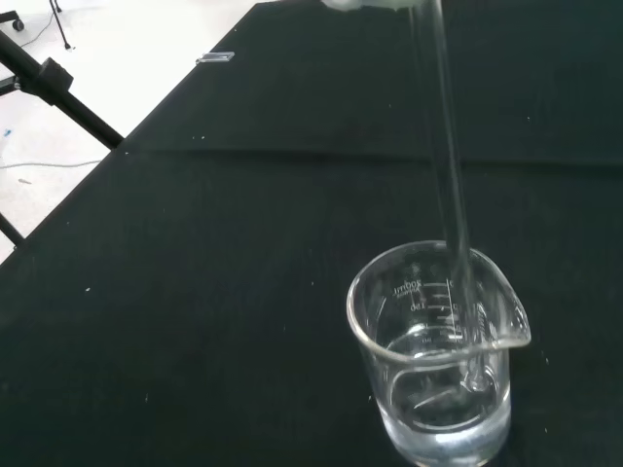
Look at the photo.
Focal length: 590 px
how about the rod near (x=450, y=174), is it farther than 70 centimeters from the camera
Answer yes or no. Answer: no
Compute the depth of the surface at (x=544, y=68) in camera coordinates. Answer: ~53.0 centimeters
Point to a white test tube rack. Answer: white test tube rack not found
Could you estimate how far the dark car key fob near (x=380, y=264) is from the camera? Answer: dark car key fob not found
